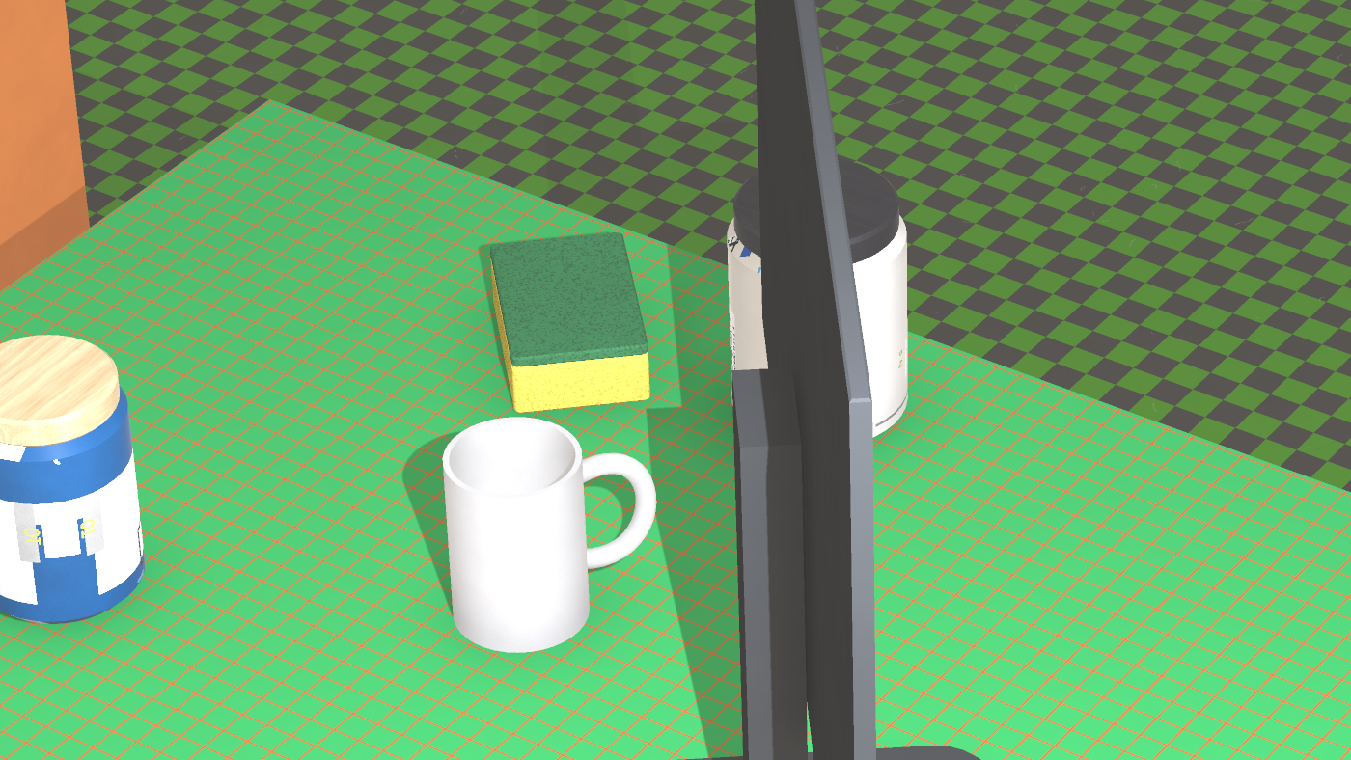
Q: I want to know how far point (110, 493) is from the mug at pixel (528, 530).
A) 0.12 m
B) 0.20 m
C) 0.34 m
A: B
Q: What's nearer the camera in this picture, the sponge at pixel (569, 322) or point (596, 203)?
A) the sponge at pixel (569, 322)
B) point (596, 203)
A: A
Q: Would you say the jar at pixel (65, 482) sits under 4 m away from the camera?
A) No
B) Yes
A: B
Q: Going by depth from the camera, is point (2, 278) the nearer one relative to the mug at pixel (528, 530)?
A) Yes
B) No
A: B
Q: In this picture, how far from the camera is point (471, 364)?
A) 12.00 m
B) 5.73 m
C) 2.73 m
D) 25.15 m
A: C
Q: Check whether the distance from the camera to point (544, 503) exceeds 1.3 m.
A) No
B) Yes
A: B
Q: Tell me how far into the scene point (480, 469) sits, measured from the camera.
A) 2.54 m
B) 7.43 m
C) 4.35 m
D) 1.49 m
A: A
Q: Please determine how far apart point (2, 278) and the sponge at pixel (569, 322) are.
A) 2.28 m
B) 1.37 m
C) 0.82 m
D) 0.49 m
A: D
